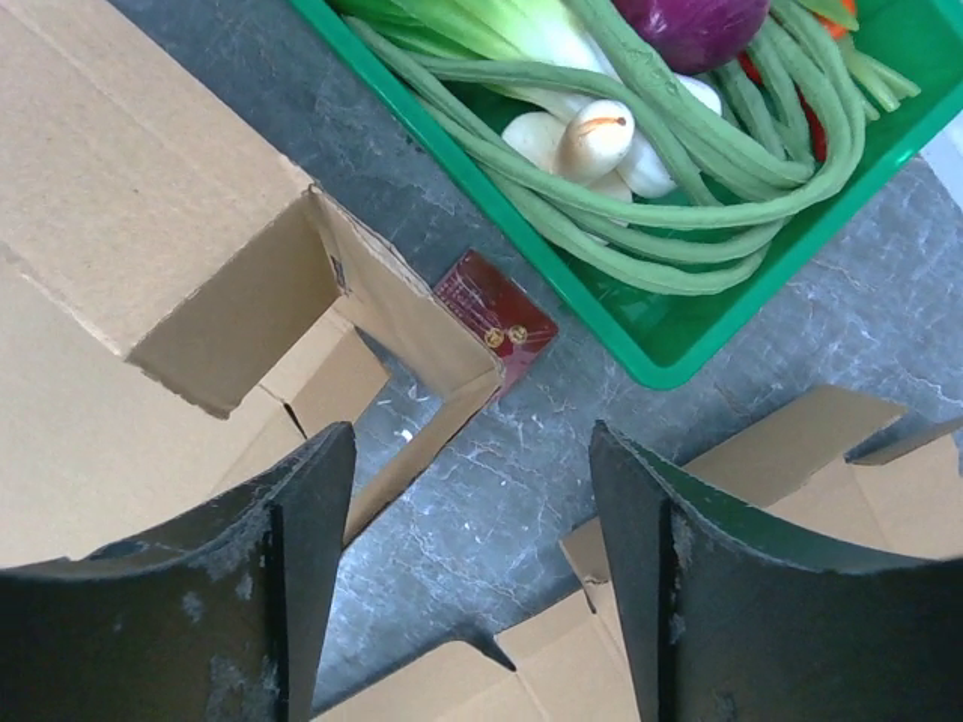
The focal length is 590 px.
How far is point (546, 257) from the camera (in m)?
0.277
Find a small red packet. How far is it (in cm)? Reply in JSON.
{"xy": [476, 292], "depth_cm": 33.7}
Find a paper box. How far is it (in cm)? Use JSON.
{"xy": [894, 500], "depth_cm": 36.9}
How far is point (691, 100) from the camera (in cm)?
23.3
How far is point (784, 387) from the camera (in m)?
0.359
